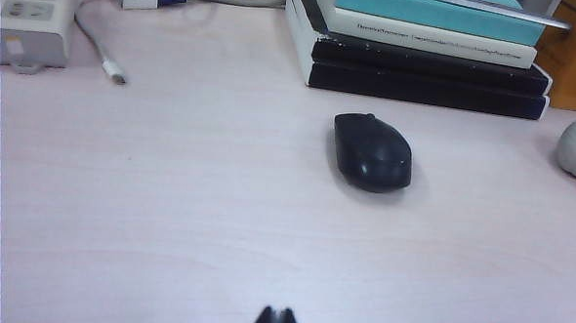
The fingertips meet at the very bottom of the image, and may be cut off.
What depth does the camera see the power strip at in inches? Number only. 13.9
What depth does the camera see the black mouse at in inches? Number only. 13.3
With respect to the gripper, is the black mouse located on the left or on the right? right
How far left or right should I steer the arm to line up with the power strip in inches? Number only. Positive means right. -8.7
